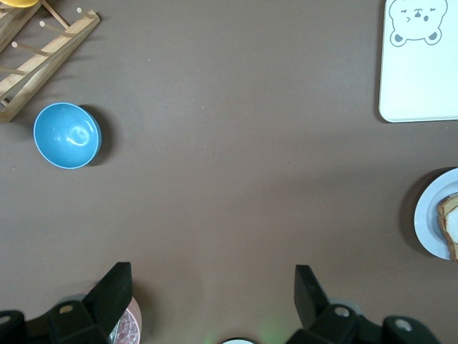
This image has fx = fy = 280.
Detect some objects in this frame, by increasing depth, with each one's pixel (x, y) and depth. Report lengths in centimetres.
1. wooden dish rack: [21, 82], 55.2 cm
2. white cutting board: [419, 75], 58.5 cm
3. blue bowl: [66, 135], 60.4 cm
4. white plate: [428, 232], 62.3 cm

